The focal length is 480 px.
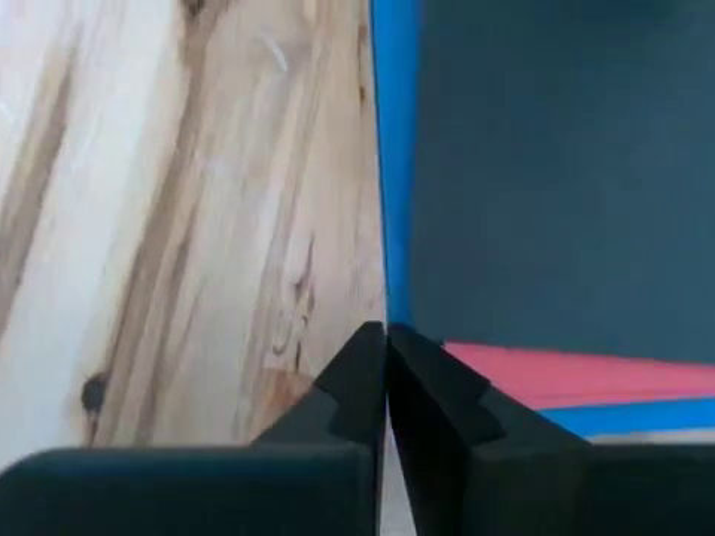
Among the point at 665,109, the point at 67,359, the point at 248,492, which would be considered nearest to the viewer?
the point at 248,492

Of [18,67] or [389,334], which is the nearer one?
[389,334]

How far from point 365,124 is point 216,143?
0.04 metres

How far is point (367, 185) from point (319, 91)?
29mm

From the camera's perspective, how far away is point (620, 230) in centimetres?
12.6

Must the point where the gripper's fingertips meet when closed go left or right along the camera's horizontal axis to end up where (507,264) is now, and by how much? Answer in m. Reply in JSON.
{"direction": "right", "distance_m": 0.030}

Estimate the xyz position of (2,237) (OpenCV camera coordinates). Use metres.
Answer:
(-0.087, -0.007, 0.114)

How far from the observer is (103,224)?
117mm

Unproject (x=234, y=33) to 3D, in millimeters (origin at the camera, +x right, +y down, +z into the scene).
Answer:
(-33, -63, 128)

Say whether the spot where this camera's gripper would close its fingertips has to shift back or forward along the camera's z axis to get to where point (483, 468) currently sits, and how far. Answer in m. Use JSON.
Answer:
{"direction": "back", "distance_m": 0.057}

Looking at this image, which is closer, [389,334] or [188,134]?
[389,334]

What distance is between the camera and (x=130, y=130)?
0.398ft

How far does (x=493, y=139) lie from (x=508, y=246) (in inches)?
1.13

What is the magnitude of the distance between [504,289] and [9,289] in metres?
0.12

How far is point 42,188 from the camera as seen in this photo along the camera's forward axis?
0.12m

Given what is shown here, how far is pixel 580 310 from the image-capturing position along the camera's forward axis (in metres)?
0.12

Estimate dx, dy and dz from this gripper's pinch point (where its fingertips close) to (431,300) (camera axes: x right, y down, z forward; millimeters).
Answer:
(11, -10, 9)

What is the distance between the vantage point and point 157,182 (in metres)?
0.12

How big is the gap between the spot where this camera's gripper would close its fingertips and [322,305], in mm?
20

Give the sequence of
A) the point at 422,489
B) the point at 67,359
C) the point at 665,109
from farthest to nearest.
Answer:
the point at 665,109 > the point at 67,359 > the point at 422,489

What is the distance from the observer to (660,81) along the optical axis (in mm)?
134

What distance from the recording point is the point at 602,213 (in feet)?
0.41

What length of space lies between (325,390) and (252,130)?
7.8 cm

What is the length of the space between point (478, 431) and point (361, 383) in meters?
0.02

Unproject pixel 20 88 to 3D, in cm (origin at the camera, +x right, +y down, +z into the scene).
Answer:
(-8.7, -4.6, 12.1)

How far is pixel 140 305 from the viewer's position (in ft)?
0.38

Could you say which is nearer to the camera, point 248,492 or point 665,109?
point 248,492
